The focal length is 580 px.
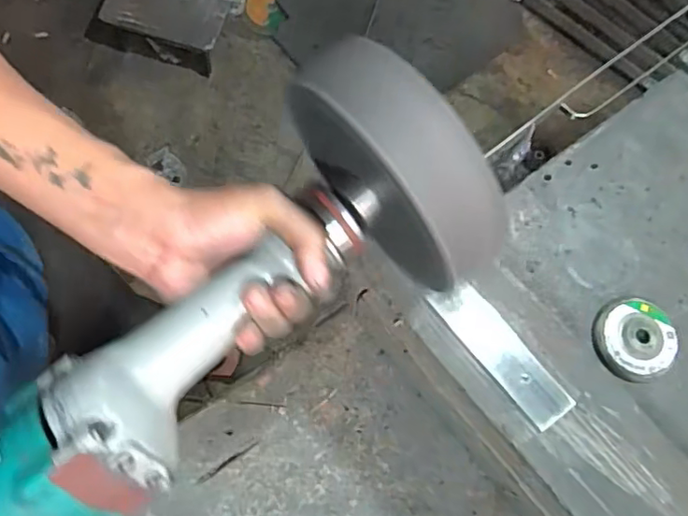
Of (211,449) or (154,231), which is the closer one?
(154,231)

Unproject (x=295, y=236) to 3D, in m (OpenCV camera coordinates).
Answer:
(-0.029, -0.011, 0.345)

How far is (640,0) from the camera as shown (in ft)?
5.531

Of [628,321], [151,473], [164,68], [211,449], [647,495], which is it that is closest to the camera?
[151,473]

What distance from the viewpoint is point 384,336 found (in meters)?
0.594

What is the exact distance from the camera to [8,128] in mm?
331

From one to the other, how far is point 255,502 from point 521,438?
0.255 meters

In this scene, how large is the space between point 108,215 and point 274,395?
288 mm

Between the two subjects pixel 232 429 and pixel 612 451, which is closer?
pixel 612 451

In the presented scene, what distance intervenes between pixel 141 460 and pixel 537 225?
0.499m

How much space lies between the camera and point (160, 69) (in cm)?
174.6

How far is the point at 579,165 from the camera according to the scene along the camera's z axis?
0.690 m

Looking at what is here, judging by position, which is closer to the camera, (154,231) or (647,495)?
(154,231)

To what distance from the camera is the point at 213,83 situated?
172.4 centimetres

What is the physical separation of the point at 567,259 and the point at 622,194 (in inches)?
4.09

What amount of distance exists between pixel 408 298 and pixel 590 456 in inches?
6.82

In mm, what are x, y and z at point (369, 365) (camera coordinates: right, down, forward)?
(25, 110, 586)

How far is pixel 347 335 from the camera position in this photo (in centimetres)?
59.8

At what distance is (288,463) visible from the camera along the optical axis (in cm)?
54.6

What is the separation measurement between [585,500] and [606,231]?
0.337 meters

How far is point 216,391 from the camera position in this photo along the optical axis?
56.1cm

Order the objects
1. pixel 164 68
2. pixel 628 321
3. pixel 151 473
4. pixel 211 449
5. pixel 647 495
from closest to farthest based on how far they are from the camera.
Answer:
pixel 151 473 → pixel 647 495 → pixel 211 449 → pixel 628 321 → pixel 164 68

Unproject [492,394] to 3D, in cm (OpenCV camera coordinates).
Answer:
(10.9, 10.3, 43.8)
